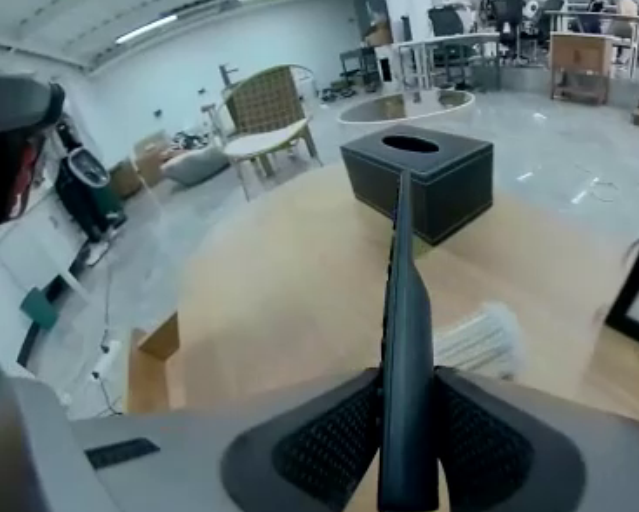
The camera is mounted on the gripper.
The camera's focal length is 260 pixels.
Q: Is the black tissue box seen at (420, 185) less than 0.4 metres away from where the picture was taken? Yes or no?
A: Yes
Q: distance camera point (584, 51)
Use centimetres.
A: ~124.7 centimetres
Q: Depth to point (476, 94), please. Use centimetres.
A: ~258.1 centimetres
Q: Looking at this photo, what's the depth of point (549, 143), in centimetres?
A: ~121.1 centimetres
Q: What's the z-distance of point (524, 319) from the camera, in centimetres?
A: ~18.5 centimetres
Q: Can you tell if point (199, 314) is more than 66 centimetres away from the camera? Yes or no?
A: No
